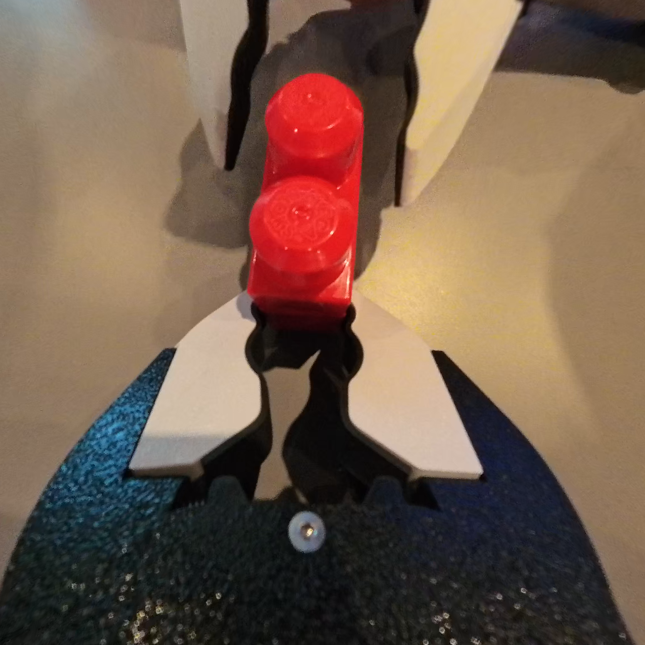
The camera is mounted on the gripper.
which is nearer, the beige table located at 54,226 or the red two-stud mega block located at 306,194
The red two-stud mega block.
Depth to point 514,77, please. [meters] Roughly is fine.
Approximately 0.18 meters.
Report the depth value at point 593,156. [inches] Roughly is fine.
Approximately 7 inches.
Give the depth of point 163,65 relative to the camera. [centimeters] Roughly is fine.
Approximately 17 centimeters.
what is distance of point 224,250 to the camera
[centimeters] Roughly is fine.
Approximately 15 centimeters.
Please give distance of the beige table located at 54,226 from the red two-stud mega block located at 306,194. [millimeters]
Approximately 155 millimeters.
